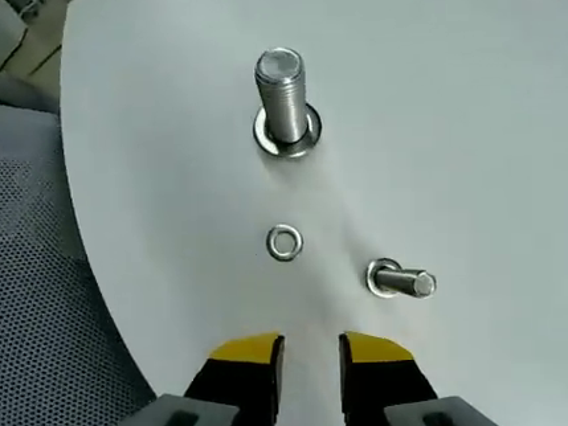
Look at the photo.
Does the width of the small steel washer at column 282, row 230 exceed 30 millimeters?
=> no
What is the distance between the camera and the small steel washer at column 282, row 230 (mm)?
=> ~150 millimeters
